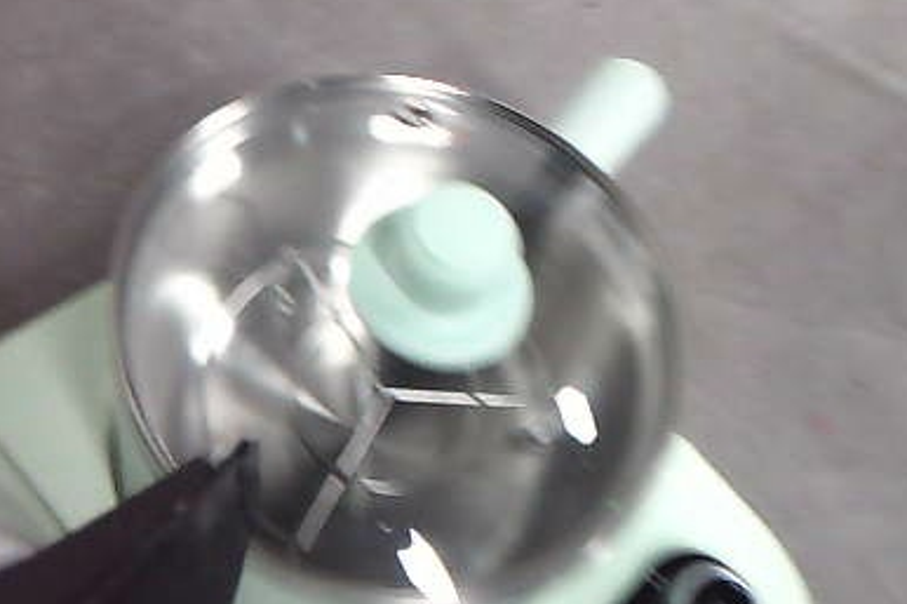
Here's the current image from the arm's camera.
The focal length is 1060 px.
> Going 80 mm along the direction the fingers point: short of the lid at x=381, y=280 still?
Yes.
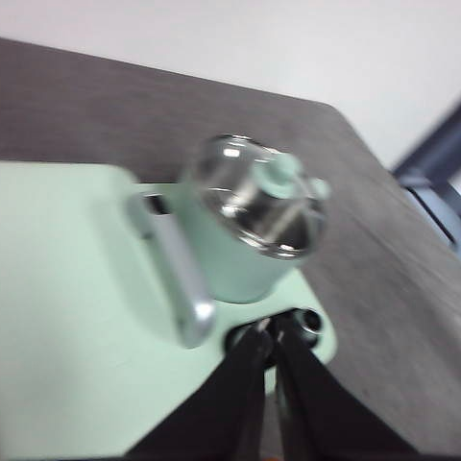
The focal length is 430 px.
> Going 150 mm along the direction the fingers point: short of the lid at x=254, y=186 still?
Yes.
